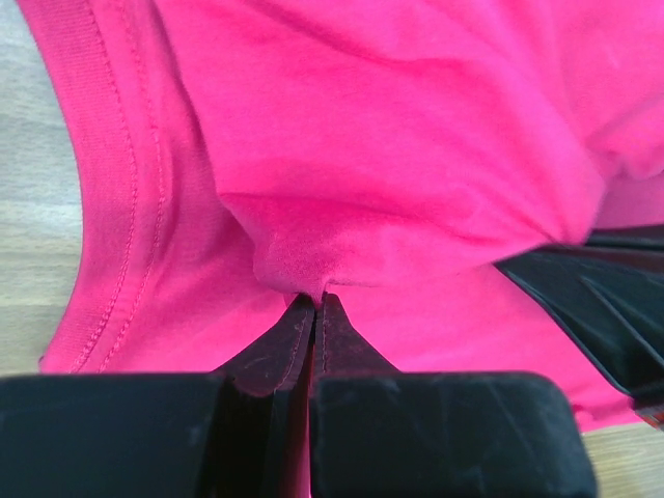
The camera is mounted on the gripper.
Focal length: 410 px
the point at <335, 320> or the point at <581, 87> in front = the point at <335, 320>
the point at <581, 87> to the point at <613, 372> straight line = 126mm
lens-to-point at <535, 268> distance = 173mm
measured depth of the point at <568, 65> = 175mm
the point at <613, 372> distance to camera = 169mm
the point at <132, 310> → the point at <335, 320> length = 99mm
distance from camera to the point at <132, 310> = 165mm
